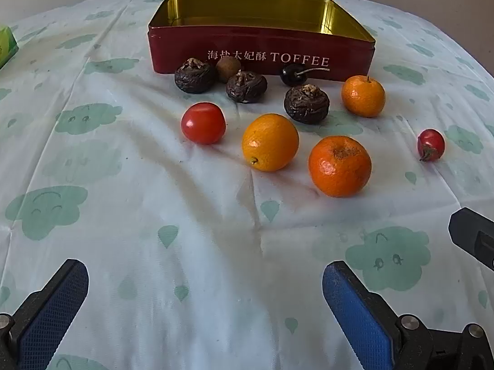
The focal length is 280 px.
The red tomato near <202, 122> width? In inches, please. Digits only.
1.2
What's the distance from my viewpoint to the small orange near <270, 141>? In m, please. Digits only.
0.167
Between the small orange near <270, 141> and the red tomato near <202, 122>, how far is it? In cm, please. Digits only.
4.9
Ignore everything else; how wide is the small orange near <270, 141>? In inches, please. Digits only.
1.5
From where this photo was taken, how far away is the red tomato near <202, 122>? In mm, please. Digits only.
187
